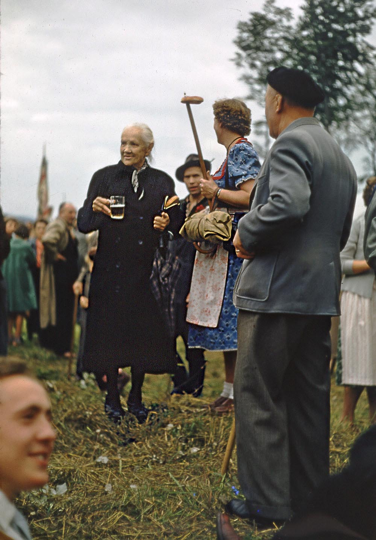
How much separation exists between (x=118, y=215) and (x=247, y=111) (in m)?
0.85

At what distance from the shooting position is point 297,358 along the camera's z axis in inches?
114

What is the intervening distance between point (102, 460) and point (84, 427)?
0.43 m

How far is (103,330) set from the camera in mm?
3646

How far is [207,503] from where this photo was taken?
3.05m

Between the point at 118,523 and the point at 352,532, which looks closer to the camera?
the point at 352,532

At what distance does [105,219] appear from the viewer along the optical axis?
11.5 feet

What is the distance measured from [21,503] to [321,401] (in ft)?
4.65

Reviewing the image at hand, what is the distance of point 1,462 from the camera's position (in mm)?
1603

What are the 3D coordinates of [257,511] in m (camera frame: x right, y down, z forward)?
(0.29, 1.00, 2.79)

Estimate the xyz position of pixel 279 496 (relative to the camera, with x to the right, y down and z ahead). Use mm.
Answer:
(380, 938, 2791)

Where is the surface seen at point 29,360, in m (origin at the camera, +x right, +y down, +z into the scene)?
(-1.53, 0.88, 6.52)

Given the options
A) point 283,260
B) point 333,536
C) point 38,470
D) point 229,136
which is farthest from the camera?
point 229,136

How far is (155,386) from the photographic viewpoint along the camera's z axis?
13.4 feet

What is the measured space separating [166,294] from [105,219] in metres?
0.53

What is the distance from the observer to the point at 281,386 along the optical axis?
9.41 feet

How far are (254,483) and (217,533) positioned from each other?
0.26 meters

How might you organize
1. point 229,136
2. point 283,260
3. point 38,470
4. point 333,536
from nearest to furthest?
point 38,470
point 333,536
point 283,260
point 229,136

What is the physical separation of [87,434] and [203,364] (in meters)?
0.85

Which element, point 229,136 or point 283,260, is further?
point 229,136

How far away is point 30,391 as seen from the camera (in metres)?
1.67

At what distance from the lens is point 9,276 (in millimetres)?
8133

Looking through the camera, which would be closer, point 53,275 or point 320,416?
point 320,416
